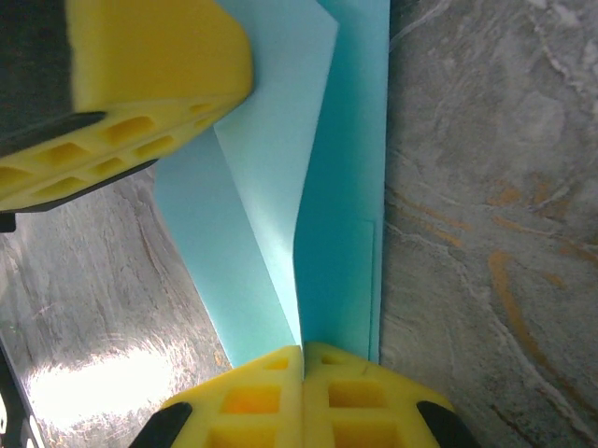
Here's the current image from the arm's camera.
distance from the surface at (146, 55) to the surface at (258, 237) is roughly 2.3 inches
The surface at (104, 279) lies at a distance from the surface at (251, 217) of about 4.4 inches.
Relative to the camera, the surface at (258, 237) is deeper than the surface at (465, 64) by 1.5 inches.
In the depth comparison of the surface at (313, 267) and the surface at (146, 55), the closer one is the surface at (146, 55).
Seen from the camera, the surface at (104, 279) lies at a depth of 7.0 inches.
The z-distance from the camera to the surface at (251, 217) is 4.3 inches.
